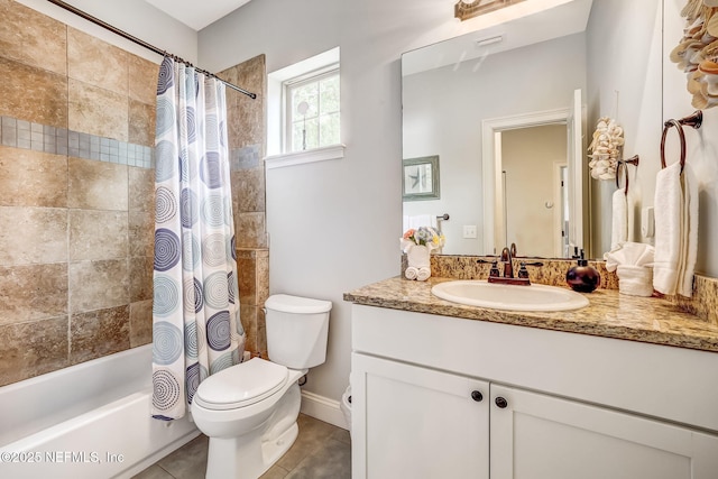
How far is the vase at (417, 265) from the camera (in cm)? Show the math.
Endpoints: (417, 244), (417, 280)
Actual span: about 16.7 cm
Span in pixels = 280 - 244 = 36 px
Focal length: about 310 px
Distance from the camera = focal length * actual span / span in pixels = 310 * 16.7 / 36 = 143.8 cm
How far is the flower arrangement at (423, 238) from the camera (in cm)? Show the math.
Endpoints: (403, 234), (445, 241)
Actual span: about 19.9 cm
Span in pixels = sqrt((445 - 403)^2 + (241 - 234)^2) = 43 px
Distance from the camera = focal length * actual span / span in pixels = 310 * 19.9 / 43 = 143.5 cm
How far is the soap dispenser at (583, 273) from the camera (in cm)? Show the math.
Endpoints: (577, 255), (598, 286)
Actual span: about 13.2 cm
Span in pixels = sqrt((598 - 577)^2 + (286 - 255)^2) = 37 px
Distance from the camera = focal length * actual span / span in pixels = 310 * 13.2 / 37 = 110.6 cm
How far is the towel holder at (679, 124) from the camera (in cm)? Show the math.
Endpoints: (701, 111), (661, 168)
Actual span: about 18.3 cm
Span in pixels = sqrt((701 - 661)^2 + (168 - 111)^2) = 70 px
Distance from the camera = focal length * actual span / span in pixels = 310 * 18.3 / 70 = 81.0 cm
